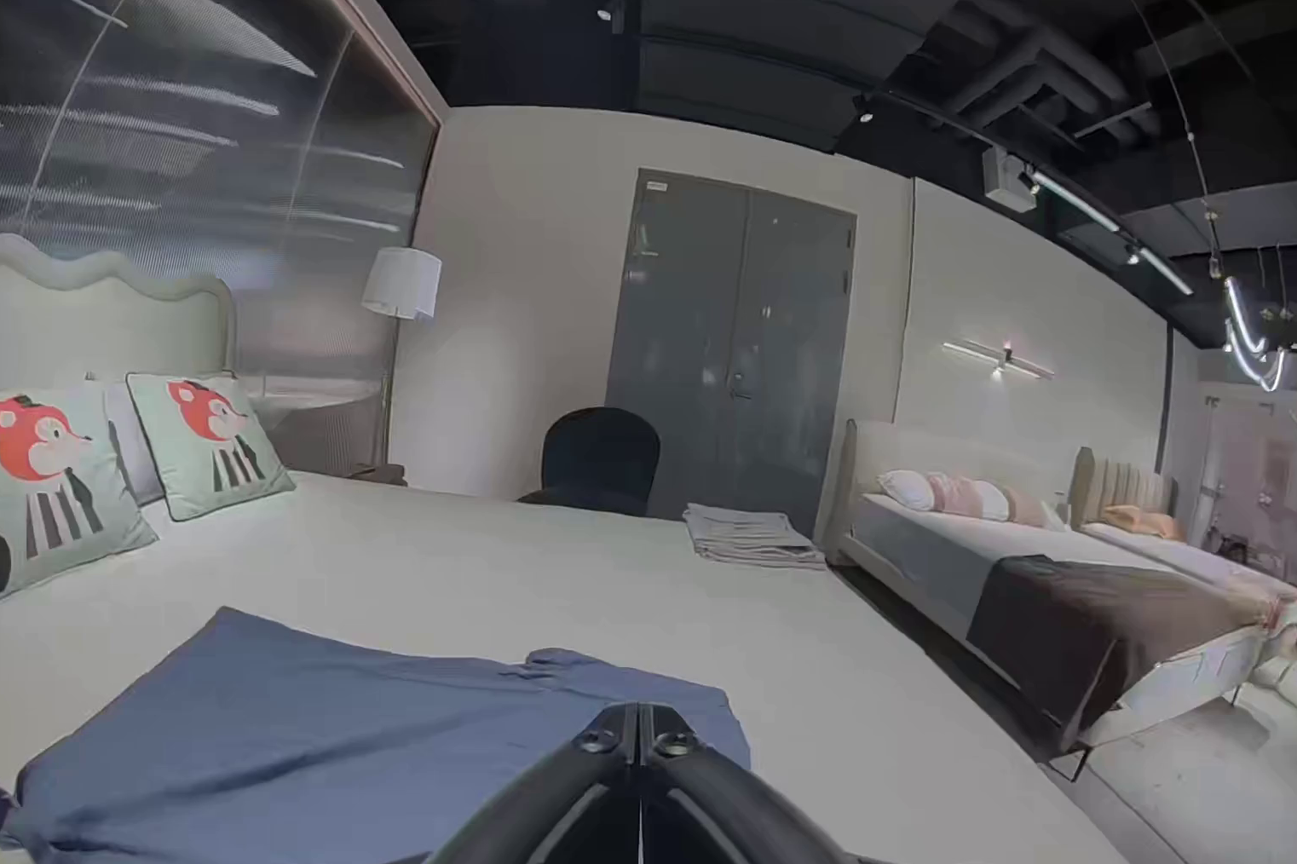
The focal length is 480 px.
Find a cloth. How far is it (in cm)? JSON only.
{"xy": [723, 535], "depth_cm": 114.8}
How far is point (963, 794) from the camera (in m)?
0.363
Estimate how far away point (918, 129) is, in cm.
252.1
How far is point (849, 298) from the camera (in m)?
2.767
